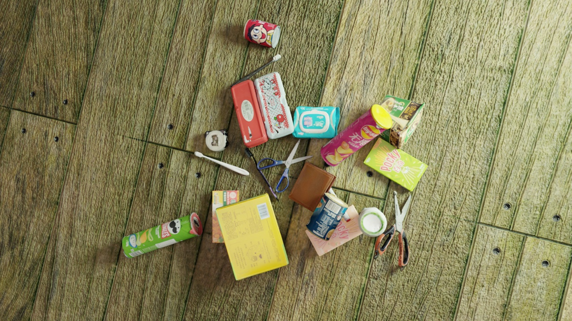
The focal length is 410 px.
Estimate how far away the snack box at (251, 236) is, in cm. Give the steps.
Edge pixels: (240, 201), (262, 273)
Actual size ≈ 21.4 cm
Apparent size = √((262 - 240)² + (273 - 201)²) = 75 px
Depth = focal length × actual size / apparent size = 410 × 21.4 / 75 = 117.0 cm
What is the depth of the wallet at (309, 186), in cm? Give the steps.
Edge pixels: (321, 168), (301, 205)
Actual size ≈ 11.9 cm
Apparent size = √((321 - 301)² + (205 - 168)²) = 42 px
Depth = focal length × actual size / apparent size = 410 × 11.9 / 42 = 116.2 cm
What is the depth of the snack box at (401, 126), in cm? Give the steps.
Edge pixels: (399, 97), (399, 148)
Actual size ≈ 13.8 cm
Apparent size = 148 - 97 = 51 px
Depth = focal length × actual size / apparent size = 410 × 13.8 / 51 = 110.9 cm
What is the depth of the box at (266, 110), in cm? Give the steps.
Edge pixels: (249, 79), (266, 141)
Actual size ≈ 18.9 cm
Apparent size = √((266 - 249)² + (141 - 79)²) = 64 px
Depth = focal length × actual size / apparent size = 410 × 18.9 / 64 = 121.1 cm
